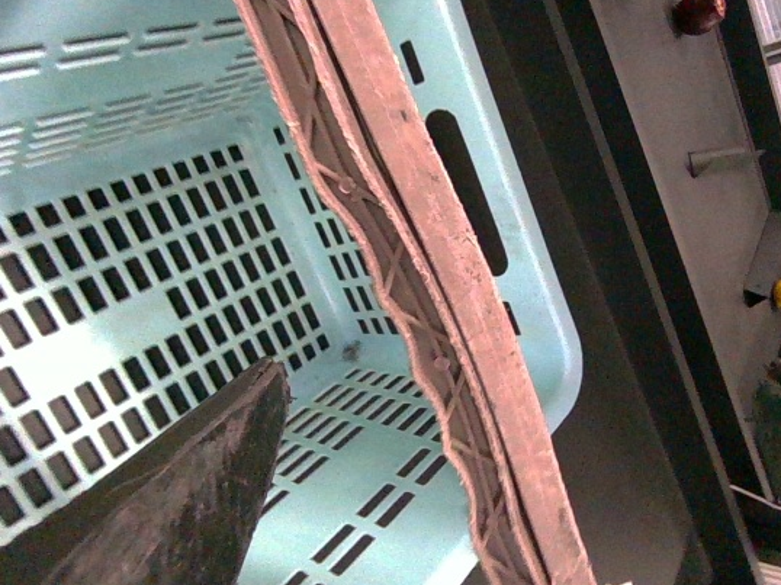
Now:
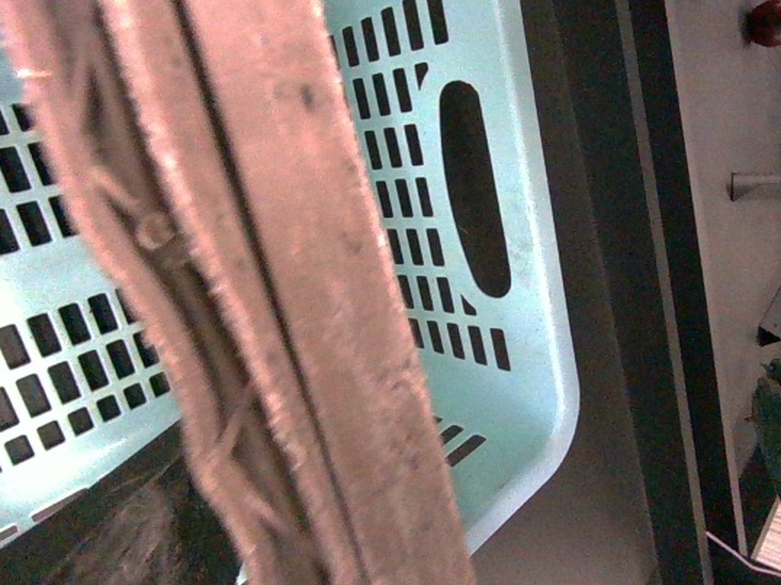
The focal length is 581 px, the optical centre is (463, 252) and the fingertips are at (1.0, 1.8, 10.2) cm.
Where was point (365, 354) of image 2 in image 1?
[448, 227]
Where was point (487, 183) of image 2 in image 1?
[474, 185]
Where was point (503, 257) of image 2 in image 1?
[498, 241]
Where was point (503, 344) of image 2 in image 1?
[511, 313]
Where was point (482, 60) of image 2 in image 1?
[453, 89]
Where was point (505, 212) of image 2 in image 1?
[493, 204]
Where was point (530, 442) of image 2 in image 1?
[549, 385]
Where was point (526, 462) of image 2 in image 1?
[548, 400]
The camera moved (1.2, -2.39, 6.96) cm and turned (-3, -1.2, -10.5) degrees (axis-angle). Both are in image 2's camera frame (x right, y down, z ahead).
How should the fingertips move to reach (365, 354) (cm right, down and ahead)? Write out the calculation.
Same point in image 1: (448, 227)
Lens distortion: small
Corrected for the turn = (448, 227) rotated by (3, 1.2, 10.5) degrees = (468, 195)
Disparity in y = 195 - 354 = -159 px
Pixels from centre = 195 - 252 = -57 px
Depth = (focal length × move down - pixels from centre × move ahead) / disparity = (581 × (-2.39) - (-57) × 6.96) / (-159) = (-1388.59 - (-396.72)) / (-159) = -991.87 / (-159) = 6.2 cm
Right of the camera = (x - centre x) × depth / focal length = (365 - 463) × 6.2 / 581 = -1.0 cm
Down from the camera = (y - centre y) × depth / focal length = (354 - 252) × 6.2 / 581 = 1.1 cm
From the fingertips = (right, down, depth) - fingertips = (-1.0, 1.1, 6.2) - (1.0, 1.8, 10.2) = (-2.0, -0.7, -4.0) cm
Between the fingers? no
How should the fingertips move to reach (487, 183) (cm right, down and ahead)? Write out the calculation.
Same point in image 1: (474, 185)
Lens distortion: small
Corrected for the turn = (474, 185) rotated by (3, 1.2, 10.5) degrees = (501, 158)
Disparity in y = 158 - 183 = -25 px
Pixels from centre = 158 - 252 = -94 px
Depth = (focal length × move down - pixels from centre × move ahead) / disparity = (581 × (-2.39) - (-94) × 6.96) / (-25) = (-1388.59 - (-654.24)) / (-25) = -734.35 / (-25) = 29.4 cm
Right of the camera = (x - centre x) × depth / focal length = (487 - 463) × 29.4 / 581 = 1.2 cm
Down from the camera = (y - centre y) × depth / focal length = (183 - 252) × 29.4 / 581 = -3.5 cm
From the fingertips = (right, down, depth) - fingertips = (1.2, -3.5, 29.4) - (1.0, 1.8, 10.2) = (0.2, -5.3, 19.2) cm
Between the fingers? no
